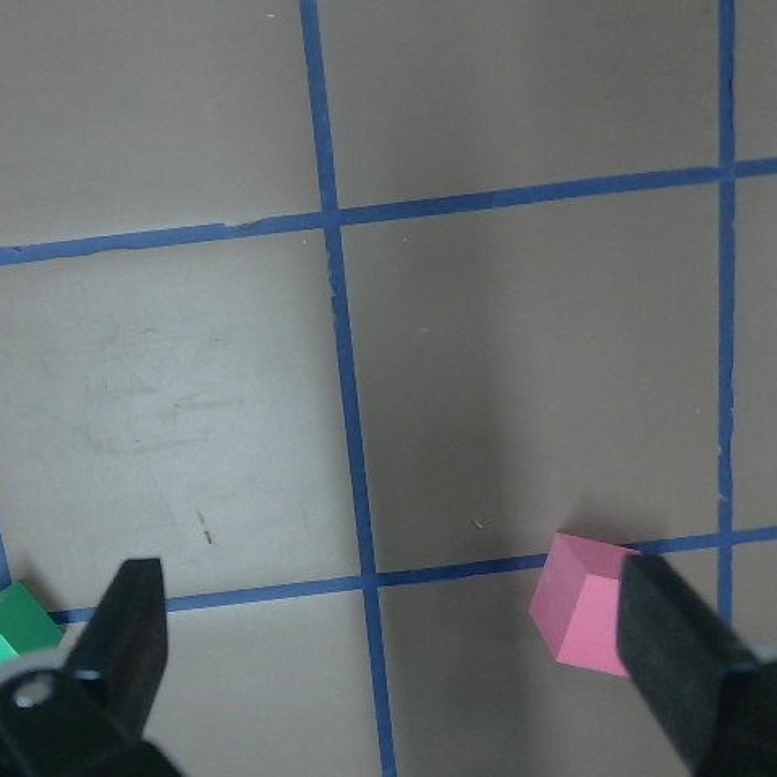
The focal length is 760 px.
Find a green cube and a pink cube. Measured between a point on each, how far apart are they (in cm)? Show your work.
Green cube: pixel (8, 627), depth: about 46.1 cm
Pink cube: pixel (573, 607), depth: about 44.8 cm
Gap across the image: about 34.1 cm
Depth gap = 46.1 - 44.8 = 1.3 cm
Distance = sqrt(gap across the image^2 + depth gap^2) = sqrt(34.1^2 + 1.3^2) = 34.1 cm
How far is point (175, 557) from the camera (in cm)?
49.6
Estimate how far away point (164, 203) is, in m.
0.447
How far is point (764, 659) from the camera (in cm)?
11.0
